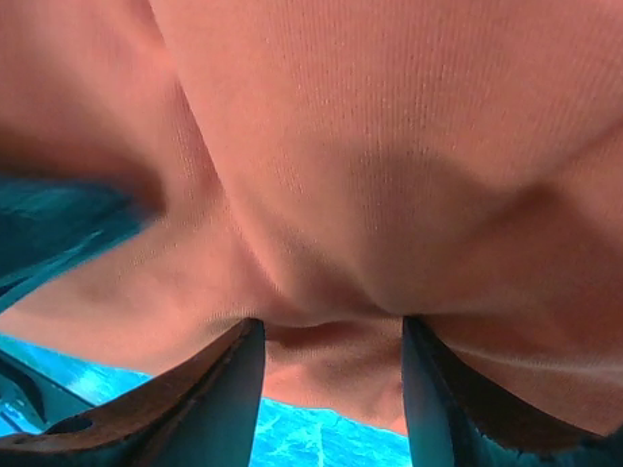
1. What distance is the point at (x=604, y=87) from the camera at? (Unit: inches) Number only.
3.2
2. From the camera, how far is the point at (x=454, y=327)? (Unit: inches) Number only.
5.1
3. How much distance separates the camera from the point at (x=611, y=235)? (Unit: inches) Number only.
3.8
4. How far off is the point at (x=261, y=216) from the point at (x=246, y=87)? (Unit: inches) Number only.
1.3
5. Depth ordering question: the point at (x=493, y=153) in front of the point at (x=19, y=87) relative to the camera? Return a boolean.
true
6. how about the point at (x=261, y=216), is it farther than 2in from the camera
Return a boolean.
true
